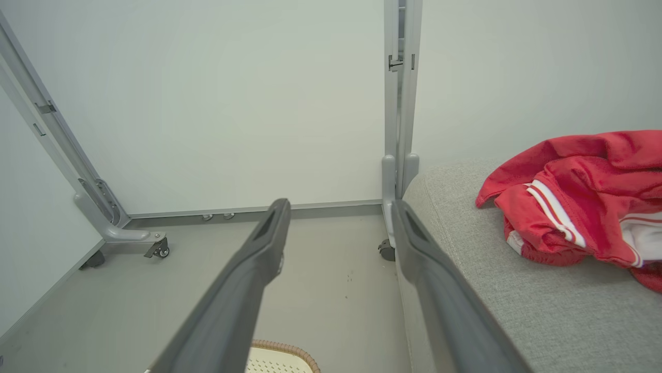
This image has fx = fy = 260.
Operator: Looking at this photo, what's the depth of point (461,35), in cm? No need to be exact.
Robot: 58 cm.
Operator: Quick check: how far is point (76,209) from point (93,217), in cm? No need to be exact.
Robot: 5 cm.
Operator: Compared with point (124,15), is point (58,116) farther from the camera? Yes or no?
Robot: Yes.
